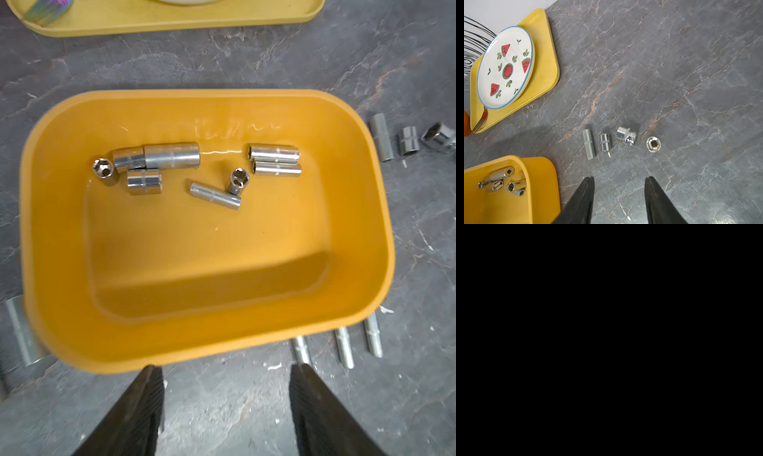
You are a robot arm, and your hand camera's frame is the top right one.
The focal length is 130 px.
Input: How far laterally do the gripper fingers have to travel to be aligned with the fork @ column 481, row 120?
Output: left: 0.375 m
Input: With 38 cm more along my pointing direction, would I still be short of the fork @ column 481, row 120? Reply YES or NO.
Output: NO
